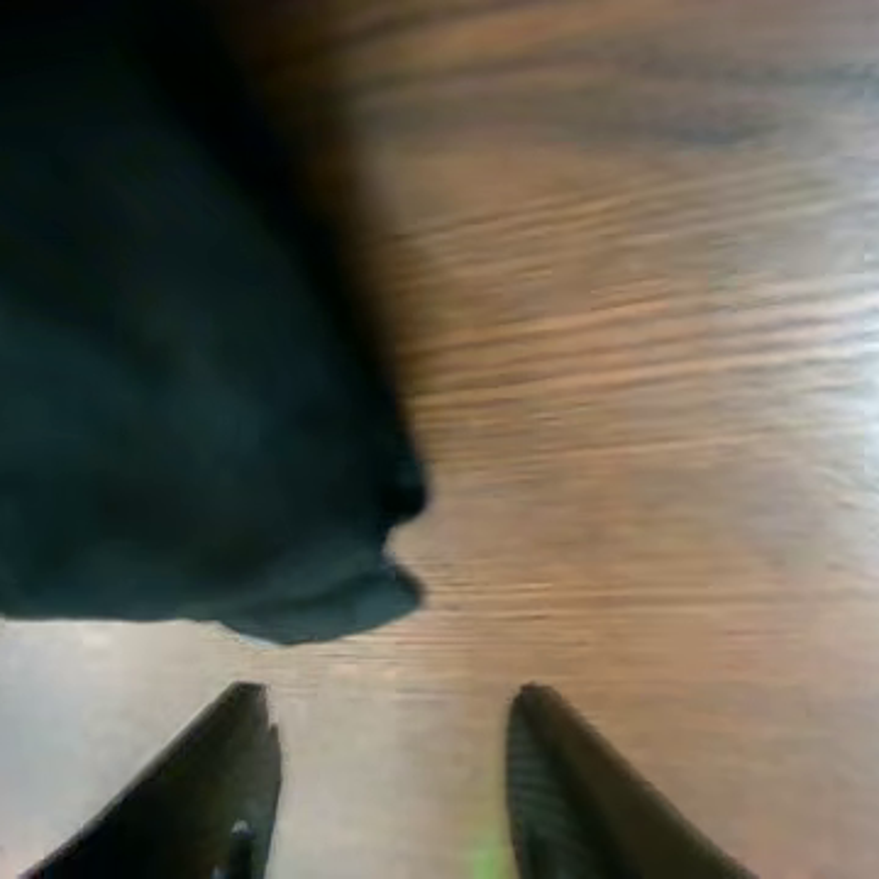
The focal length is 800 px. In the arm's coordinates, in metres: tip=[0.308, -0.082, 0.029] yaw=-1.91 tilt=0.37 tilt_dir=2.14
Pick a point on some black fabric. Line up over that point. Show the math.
Black fabric: pixel (8, 399)
Spot straight below the gripper: (448, 492)
Gap right in the image ~ -0.073 m
Gap up in the image ~ 0.009 m
Image right, in the arm's axes = (cos(yaw), sin(yaw)) = (cos(-1.91), sin(-1.91)) = (-0.333, -0.943)
Image up, in the arm's axes = (-sin(yaw), cos(yaw)) = (0.943, -0.333)
Move = gap right * image right + gap up * image up = -0.073 * (-0.333, -0.943) + 0.009 * (0.943, -0.333) = (0.033, 0.066) m
New position = tip + move = (0.308, -0.082) + (0.033, 0.066) = (0.341, -0.016) m
Distance to move = sqrt(0.033**2 + 0.066**2) = 0.074 m
Lined up already (within 0.02 m)? 0.074 >= 0.02, so no
